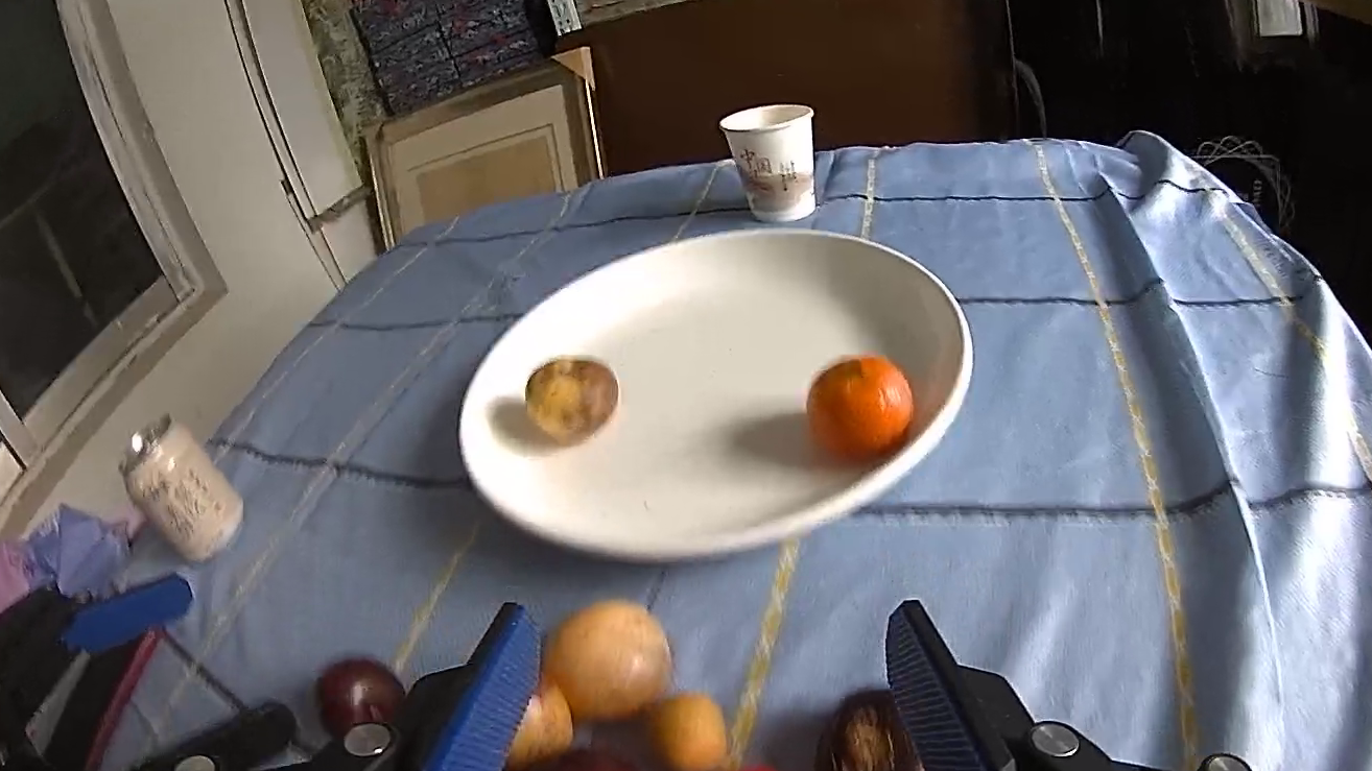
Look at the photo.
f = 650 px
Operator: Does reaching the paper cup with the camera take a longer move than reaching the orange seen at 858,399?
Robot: yes
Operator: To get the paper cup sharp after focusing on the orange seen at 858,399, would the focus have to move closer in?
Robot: no
